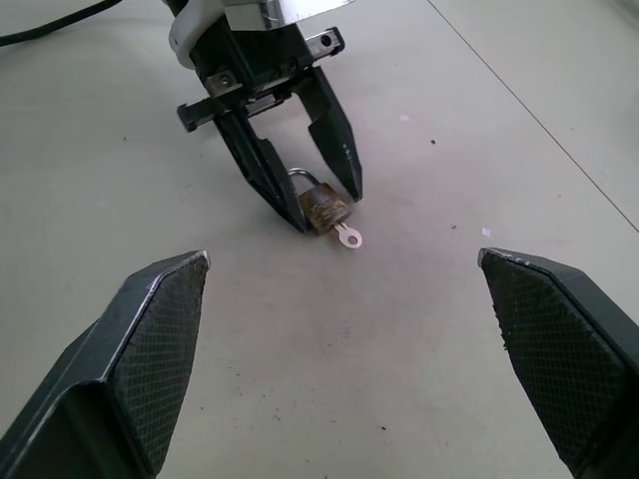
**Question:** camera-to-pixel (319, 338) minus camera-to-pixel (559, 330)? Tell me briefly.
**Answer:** About 12.2 cm.

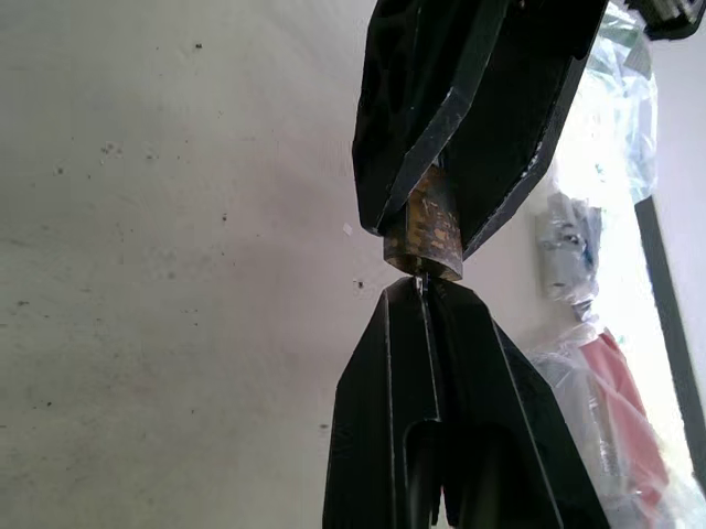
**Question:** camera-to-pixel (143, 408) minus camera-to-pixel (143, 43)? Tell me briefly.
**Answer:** About -2.8 cm.

